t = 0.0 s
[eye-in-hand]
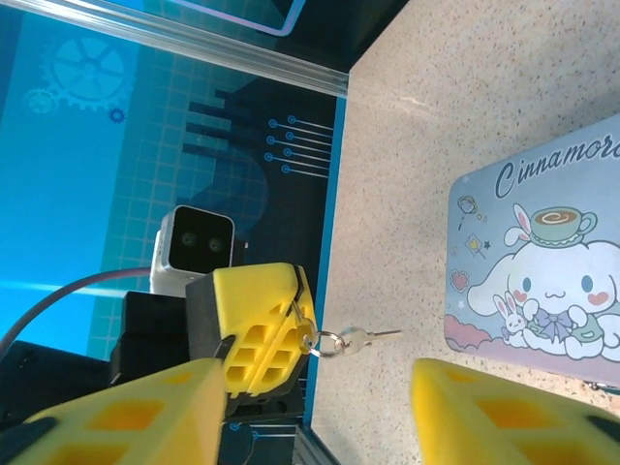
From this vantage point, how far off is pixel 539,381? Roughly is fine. I'd say 281 millimeters.
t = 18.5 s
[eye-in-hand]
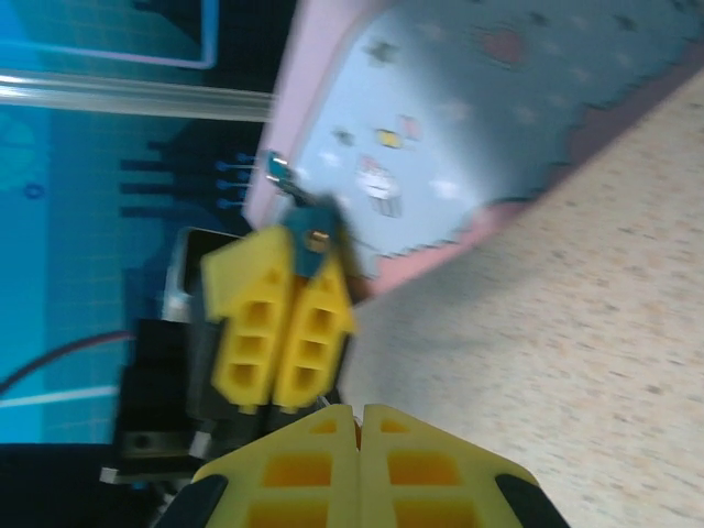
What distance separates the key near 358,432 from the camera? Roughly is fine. It's roughly 77 millimeters from the lens.
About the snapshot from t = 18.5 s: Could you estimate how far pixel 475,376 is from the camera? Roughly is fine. About 289 millimeters.
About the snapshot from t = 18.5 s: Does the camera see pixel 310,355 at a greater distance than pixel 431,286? No
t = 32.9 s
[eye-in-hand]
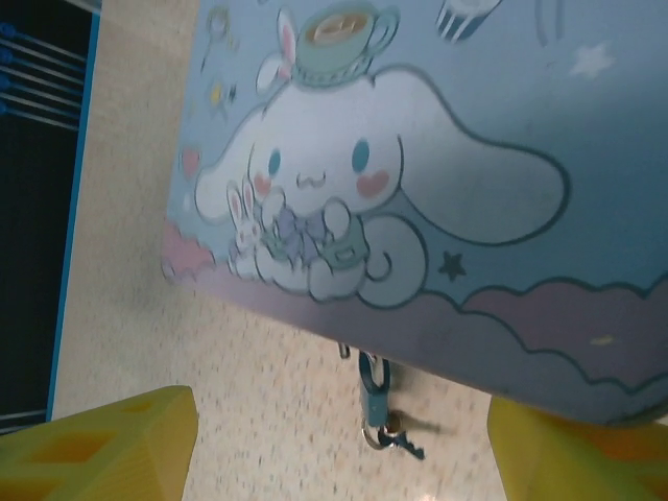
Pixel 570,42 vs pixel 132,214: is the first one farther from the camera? No
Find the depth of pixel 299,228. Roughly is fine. The depth is 110 millimeters.
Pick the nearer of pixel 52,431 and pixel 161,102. Pixel 52,431.
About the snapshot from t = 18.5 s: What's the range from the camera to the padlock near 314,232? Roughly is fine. That's 146 millimeters.
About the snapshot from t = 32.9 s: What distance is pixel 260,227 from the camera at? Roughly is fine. Pixel 260,227 sits about 122 millimeters away.
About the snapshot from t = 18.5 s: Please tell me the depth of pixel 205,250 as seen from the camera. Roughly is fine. It's 233 millimeters away.
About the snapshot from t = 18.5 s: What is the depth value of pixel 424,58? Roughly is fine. 101 millimeters or so.
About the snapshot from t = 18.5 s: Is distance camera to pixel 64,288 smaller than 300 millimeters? No
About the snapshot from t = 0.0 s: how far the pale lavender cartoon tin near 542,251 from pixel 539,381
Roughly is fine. ~129 millimeters
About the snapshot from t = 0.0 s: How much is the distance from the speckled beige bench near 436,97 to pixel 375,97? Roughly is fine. About 188 millimeters.
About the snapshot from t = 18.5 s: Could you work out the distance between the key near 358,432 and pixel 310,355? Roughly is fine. 89 millimeters or so.
